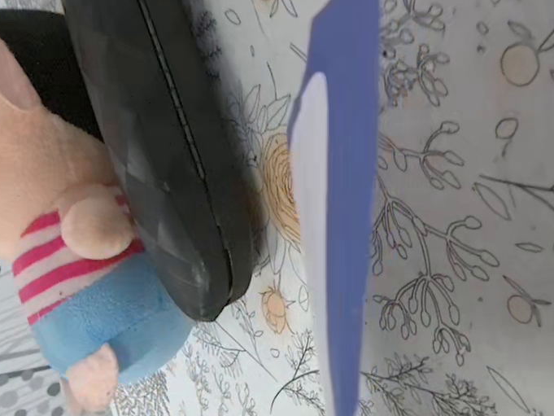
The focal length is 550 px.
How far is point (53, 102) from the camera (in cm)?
23.4
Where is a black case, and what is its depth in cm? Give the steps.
Pixel: (144, 74)
Opposite edges: (97, 118), (212, 81)
Size in pixels = √((212 - 97)² + (118 - 81)²) = 121 px
Actual size ≈ 4.5 cm
Distance from the camera = focal length × actual size / size in pixels = 550 × 4.5 / 121 = 20.5 cm
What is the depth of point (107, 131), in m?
0.20
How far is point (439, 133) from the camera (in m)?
0.14
